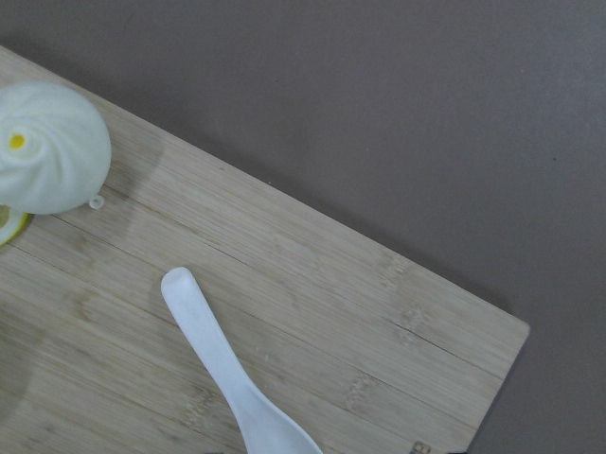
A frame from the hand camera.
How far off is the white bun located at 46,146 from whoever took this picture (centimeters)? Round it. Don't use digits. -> eighteen centimetres
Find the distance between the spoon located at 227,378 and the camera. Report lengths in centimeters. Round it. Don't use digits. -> twenty-one centimetres
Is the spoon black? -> No, it's white.
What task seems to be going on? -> Perhaps handling toy food or utensils; it's unclear.
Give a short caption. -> Kitchen-themed items on a wooden board
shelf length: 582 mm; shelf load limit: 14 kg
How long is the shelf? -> 582 mm
